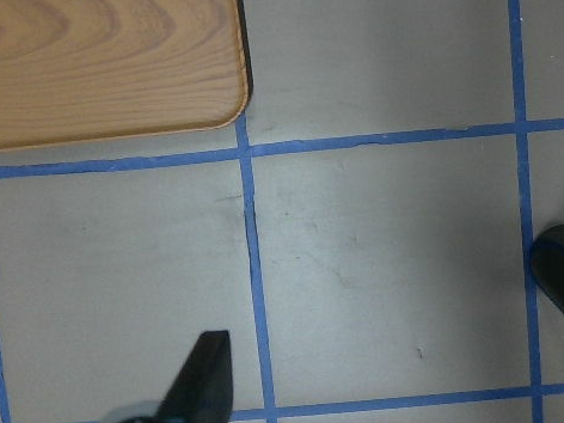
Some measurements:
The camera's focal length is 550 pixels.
gap fingertips the tray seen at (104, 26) (centimetres)	41.5
